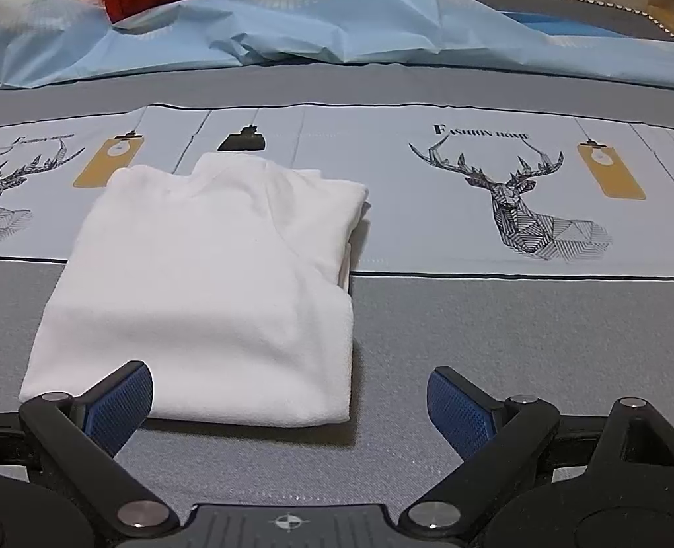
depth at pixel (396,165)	52.8 cm
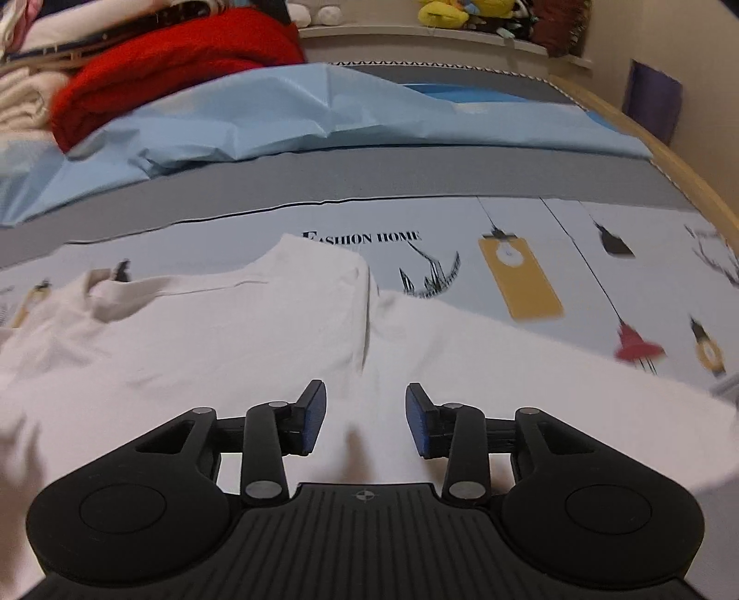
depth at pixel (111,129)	46.7 cm
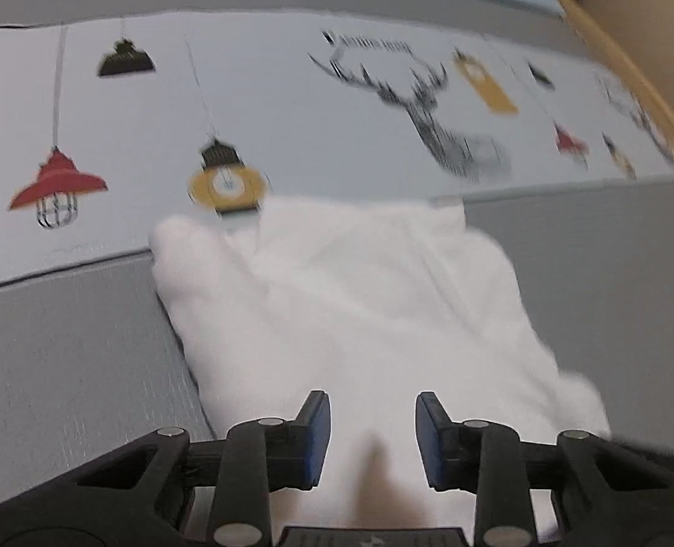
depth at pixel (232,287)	26.3 cm
